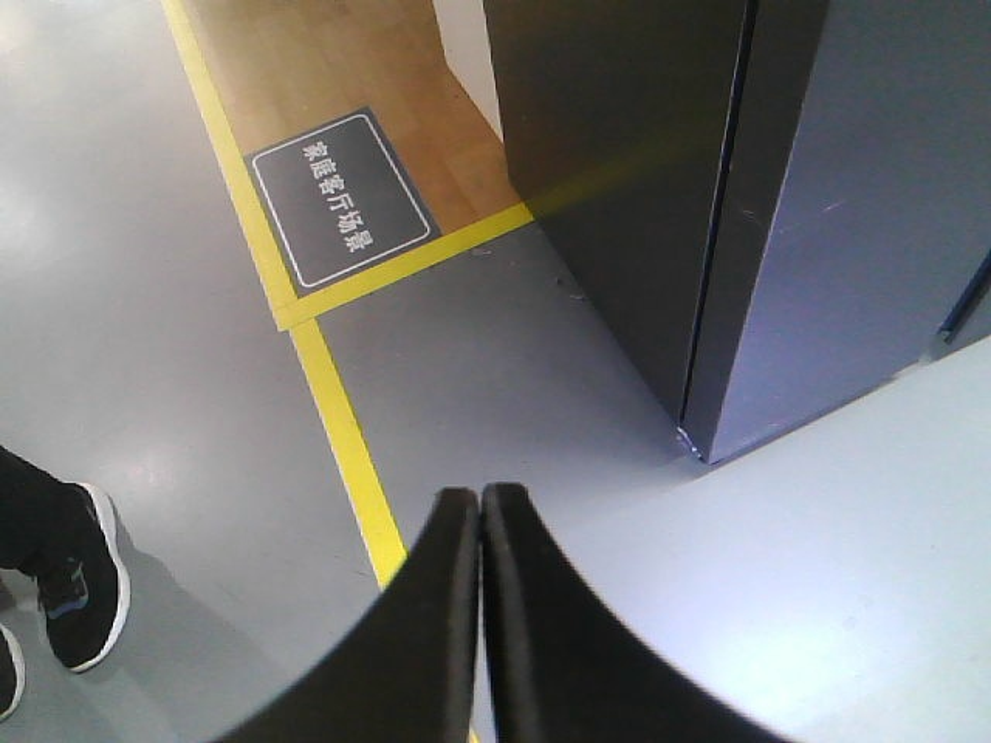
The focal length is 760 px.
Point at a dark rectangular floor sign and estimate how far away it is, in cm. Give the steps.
Position in the image: (341, 197)
Endpoints: (275, 226), (405, 171)
Size in pixels = sqrt((405 - 275)^2 + (226 - 171)^2) = 141 px
True size ≈ 28.1 cm
Depth = focal length * true size / size in pixels = 760 * 28.1 / 141 = 151.5 cm
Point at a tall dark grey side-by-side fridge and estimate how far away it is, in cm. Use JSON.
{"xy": [807, 200], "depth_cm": 65.2}
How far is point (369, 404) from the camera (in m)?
1.274
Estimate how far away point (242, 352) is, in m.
1.374
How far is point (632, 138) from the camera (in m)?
0.821
